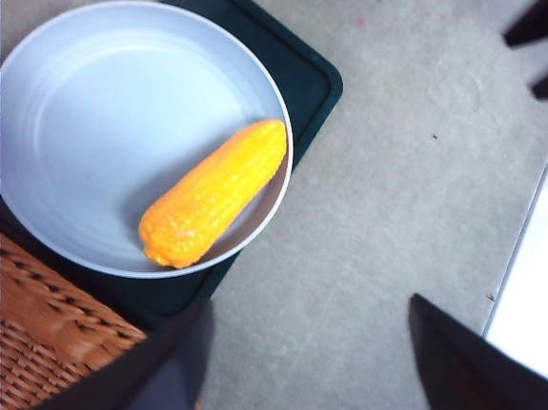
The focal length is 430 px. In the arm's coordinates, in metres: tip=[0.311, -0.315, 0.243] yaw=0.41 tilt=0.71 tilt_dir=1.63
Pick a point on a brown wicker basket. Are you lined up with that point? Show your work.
Brown wicker basket: pixel (60, 336)
Where the gripper would land if lowered straight down: (231, 326)
Gap right in the image ≈ -0.103 m
Gap up in the image ≈ -0.006 m
Image right, in the arm's axes = (cos(yaw), sin(yaw)) = (cos(0.41), sin(0.41)) = (0.917, 0.399)
Image up, in the arm's axes = (-sin(yaw), cos(yaw)) = (-0.399, 0.917)
Move = gap right × image right + gap up × image up = -0.103 × (0.917, 0.399) + (-0.006) × (-0.399, 0.917) = (-0.092, -0.047) m
Target = tip + move = (0.311, -0.315) + (-0.092, -0.047) = (0.219, -0.362) m
Length of the move = √((-0.092)² + (-0.047)²) = 0.103 m
Lined up (within 0.02 m)? 0.103 ≥ 0.02, so no
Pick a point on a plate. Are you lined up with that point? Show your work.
Plate: pixel (124, 91)
Where the gripper would land if lowered straight down: (231, 326)
Gap right in the image ≈ -0.091 m
Gap up in the image ≈ 0.170 m
Image right, in the arm's axes = (cos(yaw), sin(yaw)) = (cos(0.41), sin(0.41)) = (0.917, 0.399)
Image up, in the arm's axes = (-sin(yaw), cos(yaw)) = (-0.399, 0.917)
Move = gap right × image right + gap up × image up = -0.091 × (0.917, 0.399) + 0.170 × (-0.399, 0.917) = (-0.151, 0.120) m
Target = tip + move = (0.311, -0.315) + (-0.151, 0.120) = (0.160, -0.195) m
Length of the move = √((-0.151)² + 0.120²) = 0.193 m
Lined up (within 0.02 m)? 0.193 ≥ 0.02, so no
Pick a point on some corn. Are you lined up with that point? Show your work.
Corn: pixel (192, 215)
Where the gripper would land if lowered straight down: (231, 326)
Gap right in the image ≈ -0.035 m
Gap up in the image ≈ 0.068 m
Image right, in the arm's axes = (cos(yaw), sin(yaw)) = (cos(0.41), sin(0.41)) = (0.917, 0.399)
Image up, in the arm's axes = (-sin(yaw), cos(yaw)) = (-0.399, 0.917)
Move = gap right × image right + gap up × image up = -0.035 × (0.917, 0.399) + 0.068 × (-0.399, 0.917) = (-0.059, 0.048) m
Target = tip + move = (0.311, -0.315) + (-0.059, 0.048) = (0.252, -0.267) m
Length of the move = √((-0.059)² + 0.048²) = 0.076 m
Lined up (within 0.02 m)? 0.076 ≥ 0.02, so no
